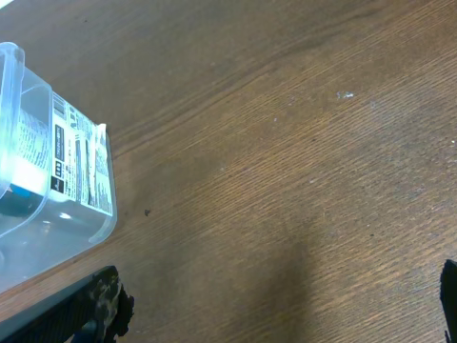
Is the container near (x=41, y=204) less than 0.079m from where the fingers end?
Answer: no
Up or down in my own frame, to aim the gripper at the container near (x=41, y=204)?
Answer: down
